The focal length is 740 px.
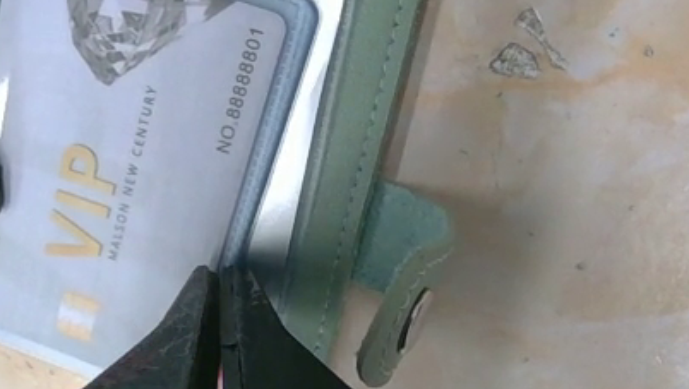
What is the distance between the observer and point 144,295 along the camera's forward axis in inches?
5.99

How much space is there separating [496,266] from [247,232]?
0.047 metres

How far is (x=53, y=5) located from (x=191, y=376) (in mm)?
88

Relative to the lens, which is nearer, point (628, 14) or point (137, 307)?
point (628, 14)

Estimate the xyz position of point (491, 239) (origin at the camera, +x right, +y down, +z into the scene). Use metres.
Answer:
(0.026, 0.008, 0.139)

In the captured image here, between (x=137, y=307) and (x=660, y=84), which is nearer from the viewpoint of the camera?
(x=660, y=84)

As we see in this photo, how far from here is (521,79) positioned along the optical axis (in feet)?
0.433

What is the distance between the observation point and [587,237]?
0.135 metres

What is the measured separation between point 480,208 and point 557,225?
1.3 cm

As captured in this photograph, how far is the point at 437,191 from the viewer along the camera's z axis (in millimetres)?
140

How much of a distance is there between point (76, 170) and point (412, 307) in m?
0.073

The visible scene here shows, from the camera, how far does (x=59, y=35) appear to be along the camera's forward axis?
0.463 ft

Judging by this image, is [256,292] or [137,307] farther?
[137,307]

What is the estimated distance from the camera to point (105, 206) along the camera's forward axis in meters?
0.148

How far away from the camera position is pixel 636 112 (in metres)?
0.128

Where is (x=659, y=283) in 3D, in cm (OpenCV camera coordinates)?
(5.2, 1.5, 13.3)

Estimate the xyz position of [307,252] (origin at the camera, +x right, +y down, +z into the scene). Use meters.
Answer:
(-0.008, 0.011, 0.146)

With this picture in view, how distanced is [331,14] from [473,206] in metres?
0.043

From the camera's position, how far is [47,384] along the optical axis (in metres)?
0.178

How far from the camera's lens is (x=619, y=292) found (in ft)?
0.443

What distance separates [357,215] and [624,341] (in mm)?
51
